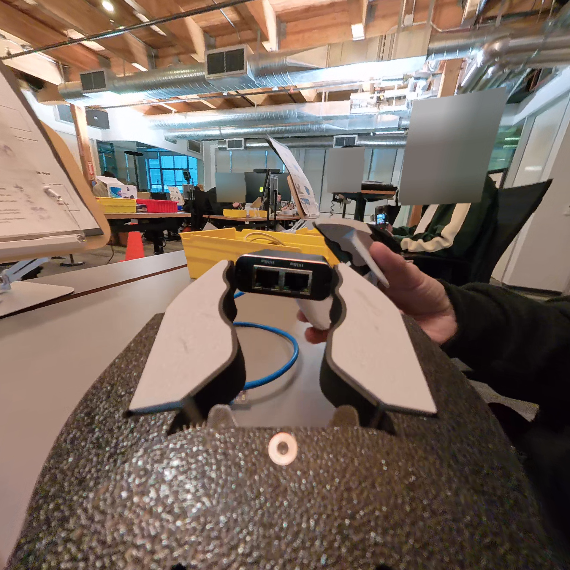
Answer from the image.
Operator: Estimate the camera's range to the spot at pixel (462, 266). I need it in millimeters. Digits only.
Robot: 965
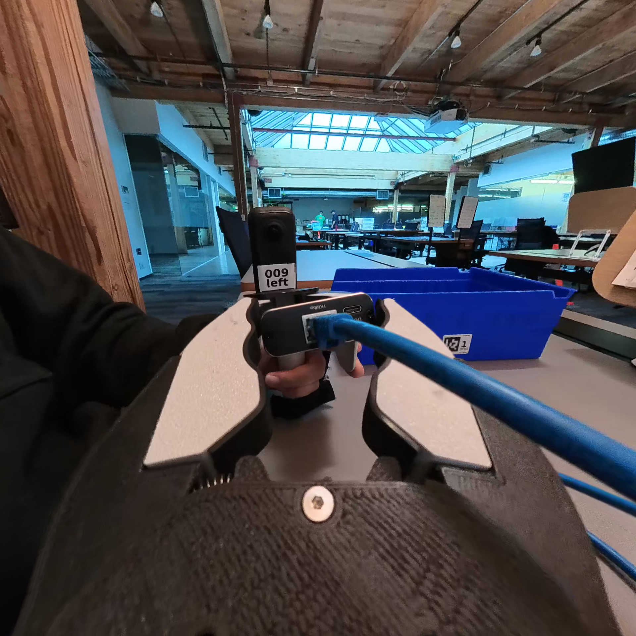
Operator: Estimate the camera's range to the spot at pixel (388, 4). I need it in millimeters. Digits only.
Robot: 3236
